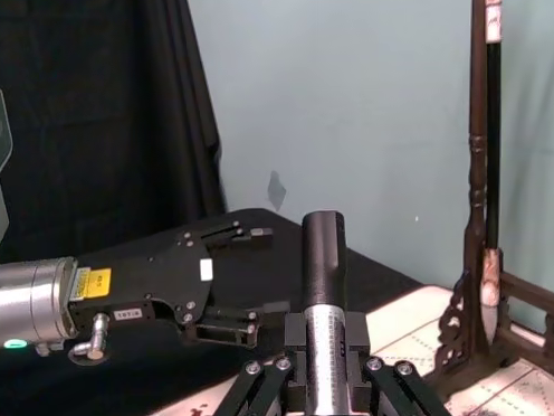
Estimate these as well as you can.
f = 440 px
In terms of distance to the camera, between the spot at x=475, y=44 and the spot at x=426, y=122 the larger belongs to the spot at x=426, y=122.
Ranking the spot at x=116, y=116 and the spot at x=524, y=372 by depth, the farther comes out as the spot at x=116, y=116.
Comparing the spot at x=352, y=356 and the spot at x=103, y=50, the smaller distance from the camera belongs to the spot at x=352, y=356.
The distance between the lens and the spot at x=227, y=78 is 32.2 inches.
